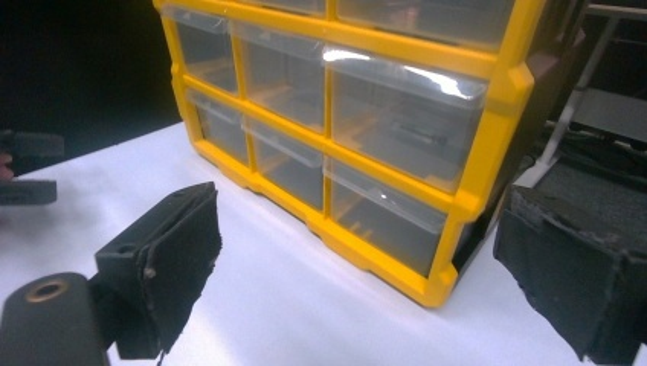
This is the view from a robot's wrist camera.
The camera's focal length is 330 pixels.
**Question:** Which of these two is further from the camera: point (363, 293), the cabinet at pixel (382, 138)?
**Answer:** point (363, 293)

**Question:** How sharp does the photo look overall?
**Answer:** Slightly blurry and grainy

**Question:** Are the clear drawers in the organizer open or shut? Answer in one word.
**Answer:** Shut

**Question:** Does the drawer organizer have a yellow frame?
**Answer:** Yes, it does

